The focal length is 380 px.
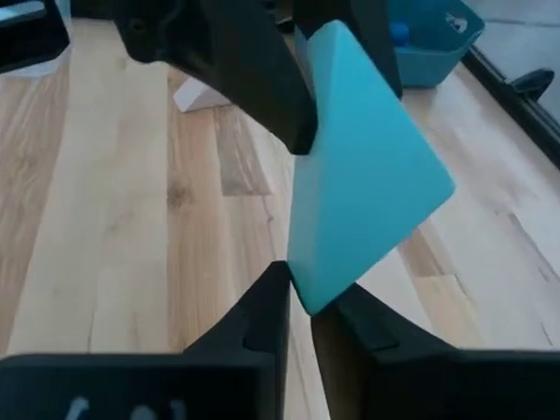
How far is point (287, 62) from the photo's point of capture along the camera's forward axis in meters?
0.09

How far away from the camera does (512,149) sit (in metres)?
0.42

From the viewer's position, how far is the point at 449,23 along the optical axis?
1.577 feet

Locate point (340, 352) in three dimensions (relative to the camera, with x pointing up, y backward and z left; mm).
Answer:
(-29, -76, -12)

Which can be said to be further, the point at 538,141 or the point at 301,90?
the point at 538,141

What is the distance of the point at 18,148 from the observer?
297 mm

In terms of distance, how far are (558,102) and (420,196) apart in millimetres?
2836

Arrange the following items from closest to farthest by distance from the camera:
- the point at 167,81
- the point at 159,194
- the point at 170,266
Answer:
1. the point at 170,266
2. the point at 159,194
3. the point at 167,81

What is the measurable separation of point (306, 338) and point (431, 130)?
28.8 centimetres

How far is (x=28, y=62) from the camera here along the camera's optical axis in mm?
119

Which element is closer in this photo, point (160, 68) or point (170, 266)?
point (170, 266)

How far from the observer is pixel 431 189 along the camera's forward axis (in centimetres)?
8.6

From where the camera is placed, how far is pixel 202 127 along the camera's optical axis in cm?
35.4

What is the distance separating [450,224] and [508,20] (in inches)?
138.94

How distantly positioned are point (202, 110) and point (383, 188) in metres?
0.32

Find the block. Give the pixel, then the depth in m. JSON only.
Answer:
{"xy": [352, 175], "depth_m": 0.084}

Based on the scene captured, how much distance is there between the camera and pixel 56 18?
12.1cm

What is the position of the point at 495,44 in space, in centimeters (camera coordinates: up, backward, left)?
(115.0, -267.9, -149.8)
